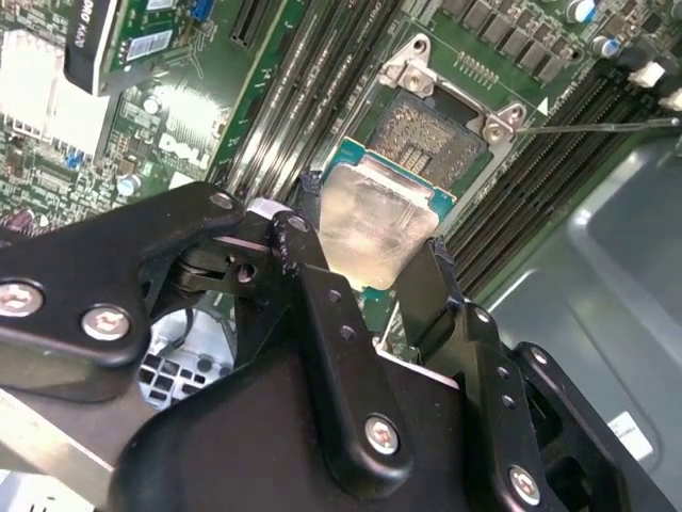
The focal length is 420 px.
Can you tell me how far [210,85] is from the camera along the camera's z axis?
191 millimetres

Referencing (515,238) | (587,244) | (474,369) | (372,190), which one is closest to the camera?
(474,369)

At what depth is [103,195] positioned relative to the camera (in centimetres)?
22.1

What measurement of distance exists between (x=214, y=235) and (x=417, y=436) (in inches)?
2.39

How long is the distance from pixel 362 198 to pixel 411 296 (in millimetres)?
37

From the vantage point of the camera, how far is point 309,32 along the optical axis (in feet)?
0.582

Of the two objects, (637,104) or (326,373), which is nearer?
(326,373)

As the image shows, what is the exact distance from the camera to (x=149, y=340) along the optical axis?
64mm

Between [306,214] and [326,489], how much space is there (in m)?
0.081

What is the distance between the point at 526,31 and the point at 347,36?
0.249 feet

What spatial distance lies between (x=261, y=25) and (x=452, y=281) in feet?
0.429

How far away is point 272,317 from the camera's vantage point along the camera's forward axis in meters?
0.096

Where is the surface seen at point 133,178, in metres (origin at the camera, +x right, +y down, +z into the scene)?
(-0.105, -0.038, 0.214)

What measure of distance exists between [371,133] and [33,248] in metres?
0.158

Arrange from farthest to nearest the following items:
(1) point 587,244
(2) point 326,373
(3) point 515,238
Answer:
(3) point 515,238 > (1) point 587,244 > (2) point 326,373

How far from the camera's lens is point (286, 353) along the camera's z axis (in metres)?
0.076

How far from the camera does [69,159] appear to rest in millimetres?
210

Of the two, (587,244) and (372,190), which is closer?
(372,190)

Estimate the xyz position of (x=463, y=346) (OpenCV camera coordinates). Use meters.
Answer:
(0.031, 0.023, 0.105)

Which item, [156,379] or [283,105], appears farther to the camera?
[156,379]

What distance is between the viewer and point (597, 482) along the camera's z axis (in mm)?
85

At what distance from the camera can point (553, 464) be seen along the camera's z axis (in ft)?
0.306

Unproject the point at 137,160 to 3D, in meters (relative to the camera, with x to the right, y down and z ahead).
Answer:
(-0.101, -0.047, 0.211)
